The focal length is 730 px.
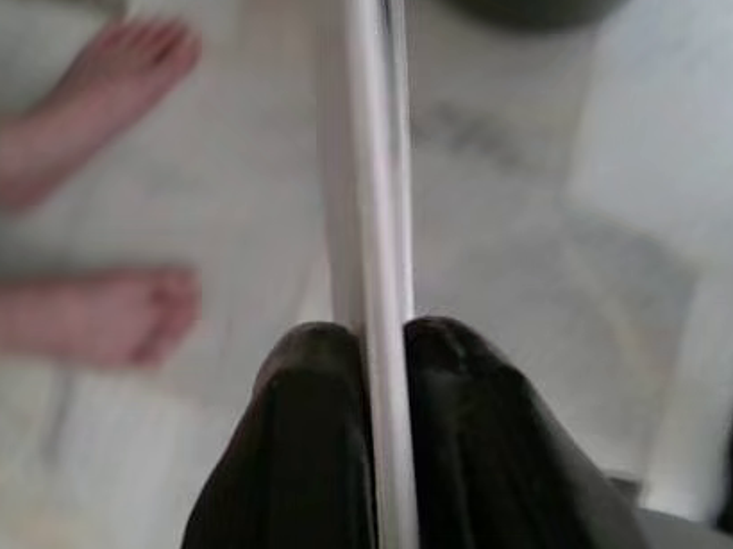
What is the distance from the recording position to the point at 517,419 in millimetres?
69

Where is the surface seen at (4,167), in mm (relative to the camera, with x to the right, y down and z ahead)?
(-306, -91, 599)

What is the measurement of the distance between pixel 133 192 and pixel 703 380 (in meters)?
0.54

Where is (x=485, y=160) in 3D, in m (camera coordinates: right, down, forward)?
(0.105, -0.102, 0.655)

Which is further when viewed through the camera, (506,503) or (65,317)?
(65,317)

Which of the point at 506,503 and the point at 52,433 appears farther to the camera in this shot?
the point at 52,433

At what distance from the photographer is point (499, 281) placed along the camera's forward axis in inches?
25.57

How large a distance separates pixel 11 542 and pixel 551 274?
1.858 ft

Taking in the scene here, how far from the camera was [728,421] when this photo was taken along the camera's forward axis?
639 mm

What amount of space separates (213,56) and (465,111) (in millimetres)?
239

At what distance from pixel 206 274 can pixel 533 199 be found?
30.3 cm

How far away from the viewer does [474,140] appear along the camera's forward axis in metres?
0.66

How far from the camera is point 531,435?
0.222ft

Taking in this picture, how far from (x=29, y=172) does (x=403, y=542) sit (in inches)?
25.18

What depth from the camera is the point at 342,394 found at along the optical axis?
2.87 inches

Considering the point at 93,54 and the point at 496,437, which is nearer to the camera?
the point at 496,437

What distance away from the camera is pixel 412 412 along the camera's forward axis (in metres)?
0.08

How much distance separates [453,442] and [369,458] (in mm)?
10

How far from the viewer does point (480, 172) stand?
655 millimetres

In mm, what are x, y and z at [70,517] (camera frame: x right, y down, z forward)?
(-280, 231, 669)

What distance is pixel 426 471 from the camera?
7.1cm
